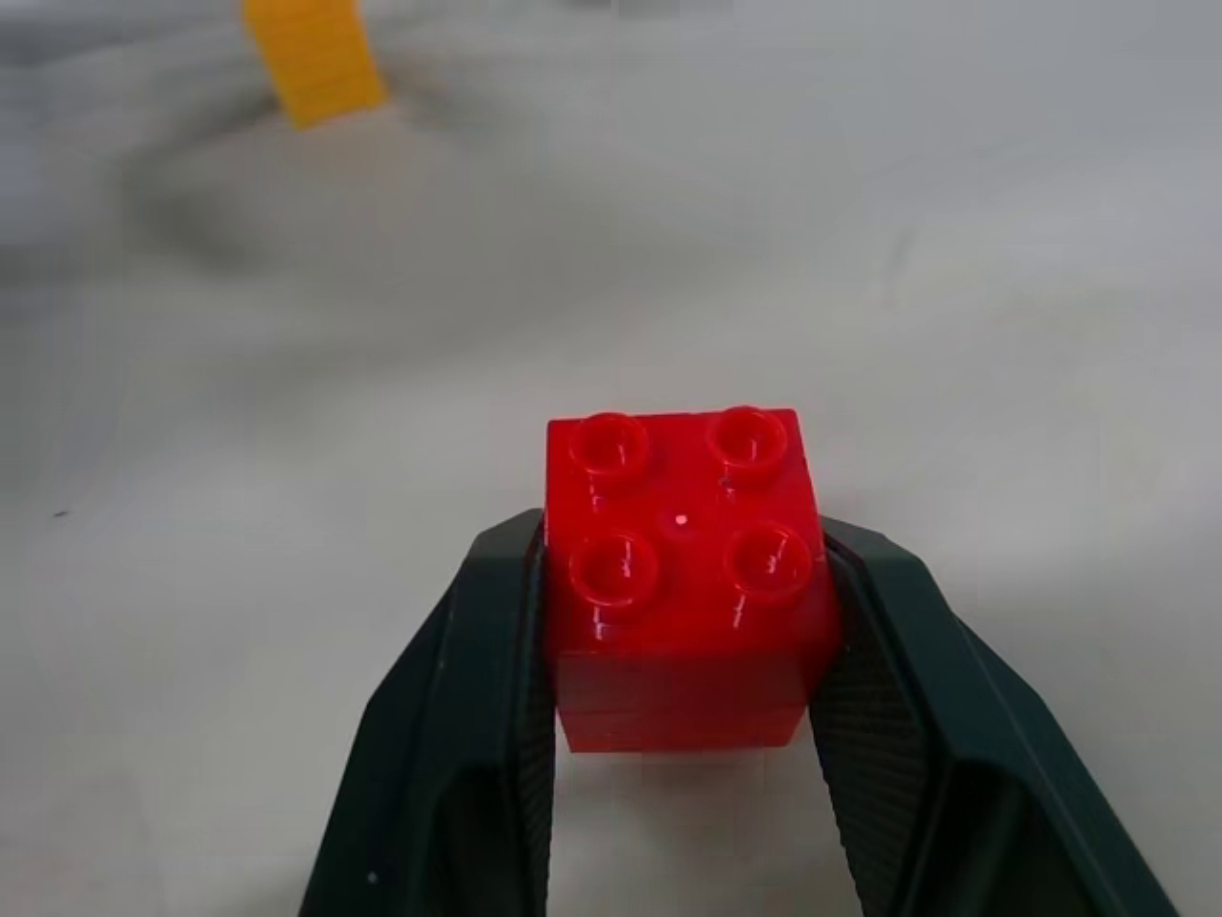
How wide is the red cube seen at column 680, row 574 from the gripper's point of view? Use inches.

It measures about 1.1 inches.

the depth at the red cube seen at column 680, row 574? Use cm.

Approximately 7.7 centimetres.

